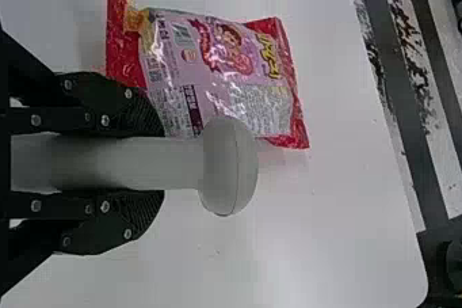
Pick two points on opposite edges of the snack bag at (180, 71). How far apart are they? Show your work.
Actual span ≈ 21.0 cm
Edges: (108, 65), (294, 81)
Apparent span = √((294 - 108)² + (81 - 65)²) = 187 px
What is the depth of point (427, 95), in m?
2.286
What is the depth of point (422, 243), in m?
1.818
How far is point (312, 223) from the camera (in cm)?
39.9
